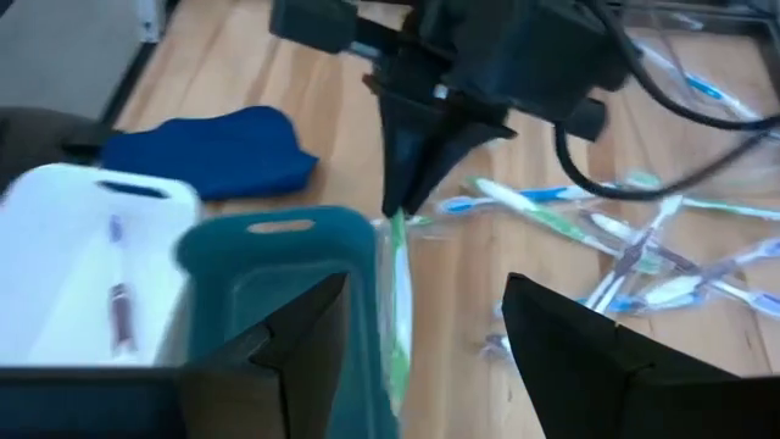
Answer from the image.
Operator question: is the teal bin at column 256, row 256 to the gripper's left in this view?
yes
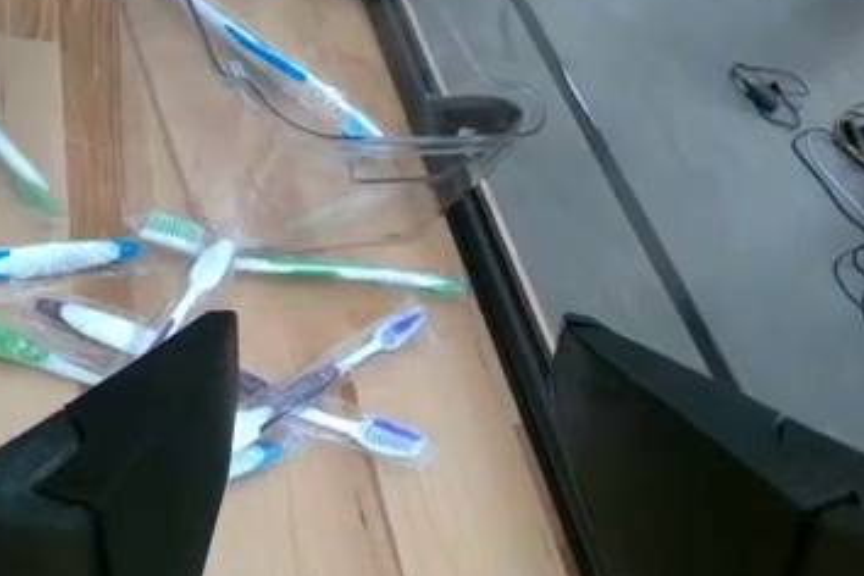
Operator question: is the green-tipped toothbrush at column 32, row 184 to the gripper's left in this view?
yes
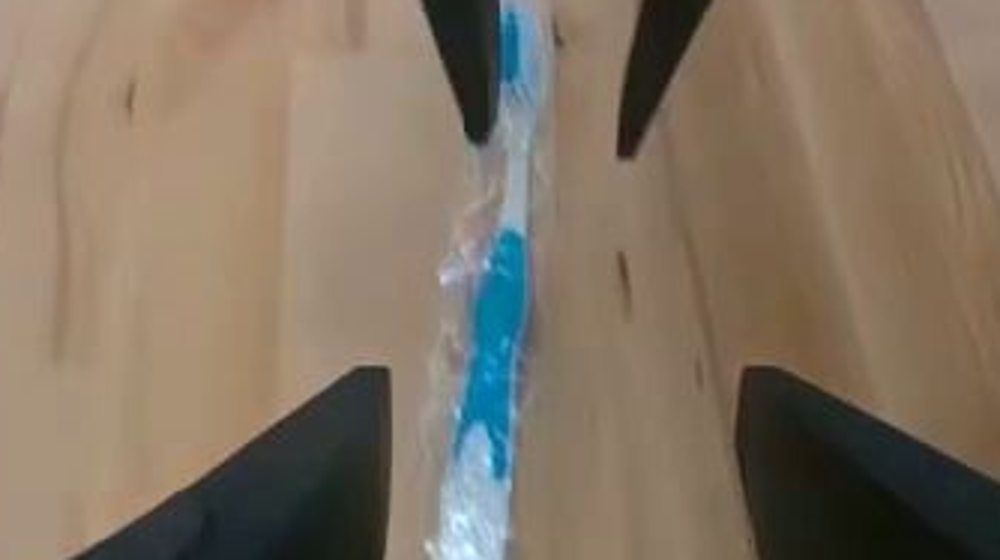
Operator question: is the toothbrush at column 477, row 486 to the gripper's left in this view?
yes
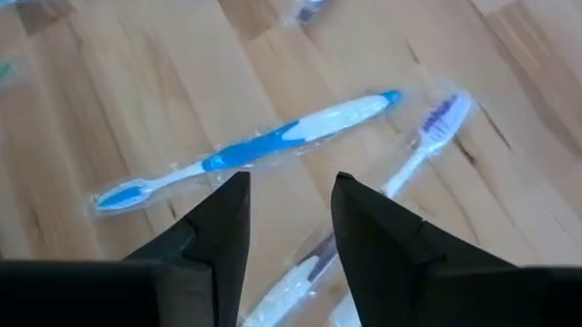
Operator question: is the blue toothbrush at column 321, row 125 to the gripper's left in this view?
no
